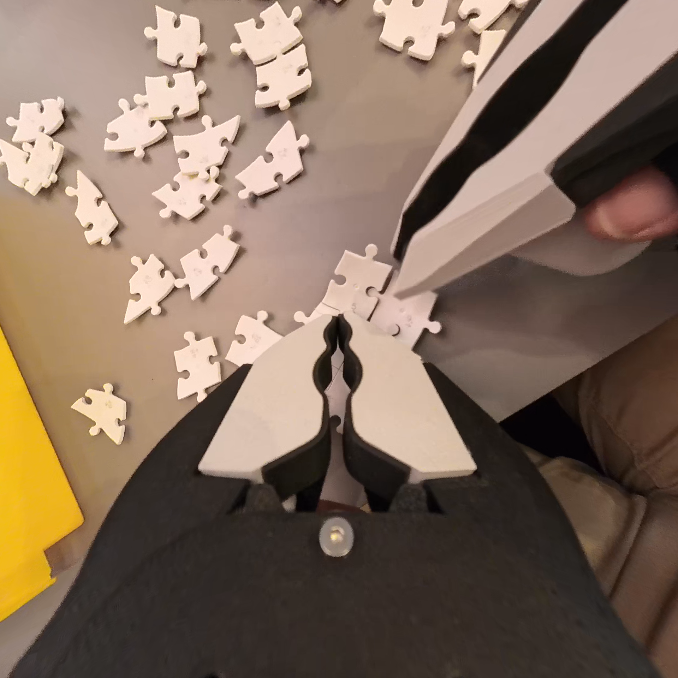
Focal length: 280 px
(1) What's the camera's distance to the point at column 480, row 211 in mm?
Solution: 79 mm.
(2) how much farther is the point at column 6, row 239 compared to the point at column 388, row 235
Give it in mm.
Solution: 49 mm.
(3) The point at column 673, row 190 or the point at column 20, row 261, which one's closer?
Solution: The point at column 673, row 190.
